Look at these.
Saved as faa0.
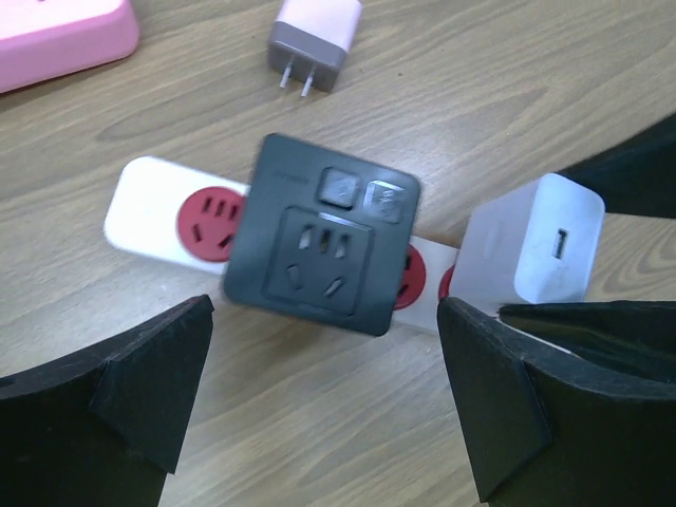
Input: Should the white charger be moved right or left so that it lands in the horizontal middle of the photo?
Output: Left.
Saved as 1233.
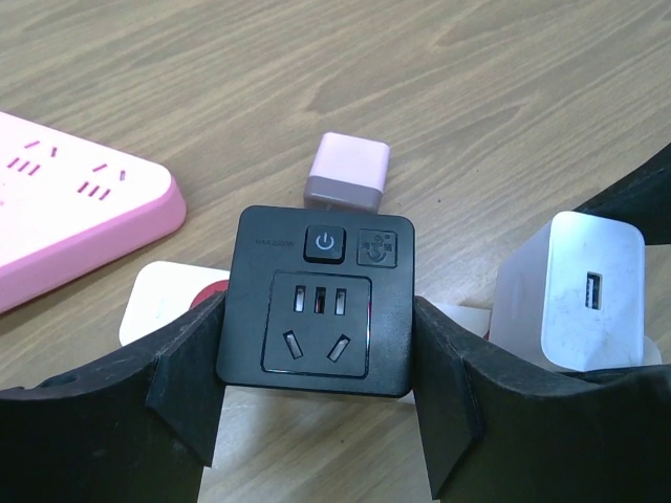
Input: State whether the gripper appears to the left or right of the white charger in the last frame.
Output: Left.
